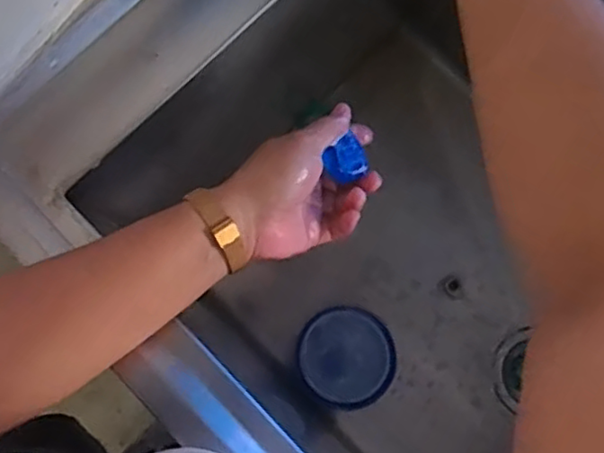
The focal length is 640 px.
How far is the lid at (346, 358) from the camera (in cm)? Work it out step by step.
Edges: (344, 305), (344, 411)
Actual span ≈ 13.1 cm
Span in pixels = 411 - 305 = 106 px
Distance = focal length · actual span / span in pixels = 640 · 13.1 / 106 = 79.1 cm
